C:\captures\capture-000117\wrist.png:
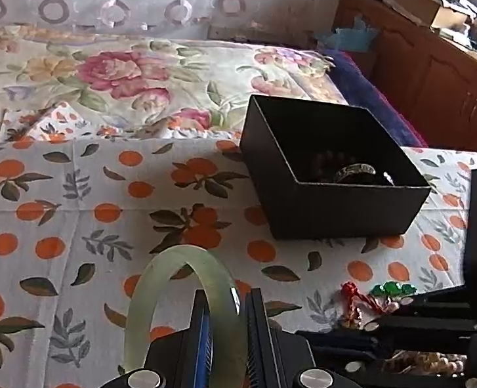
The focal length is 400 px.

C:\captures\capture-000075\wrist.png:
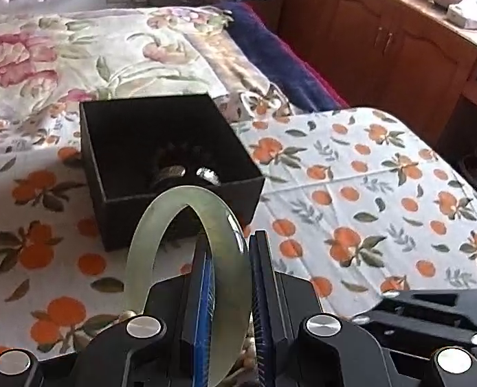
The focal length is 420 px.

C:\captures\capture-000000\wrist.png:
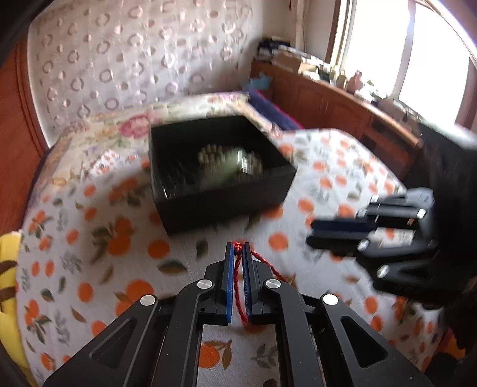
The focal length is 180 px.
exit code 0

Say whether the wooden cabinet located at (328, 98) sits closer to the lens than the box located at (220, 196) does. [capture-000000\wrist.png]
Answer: no
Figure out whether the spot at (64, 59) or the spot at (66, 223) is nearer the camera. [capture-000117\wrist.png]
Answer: spot at (66, 223)
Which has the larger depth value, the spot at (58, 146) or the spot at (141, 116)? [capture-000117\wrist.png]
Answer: spot at (141, 116)
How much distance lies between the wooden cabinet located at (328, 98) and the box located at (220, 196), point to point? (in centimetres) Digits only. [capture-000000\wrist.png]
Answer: 148
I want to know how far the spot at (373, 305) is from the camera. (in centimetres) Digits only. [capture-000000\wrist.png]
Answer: 13
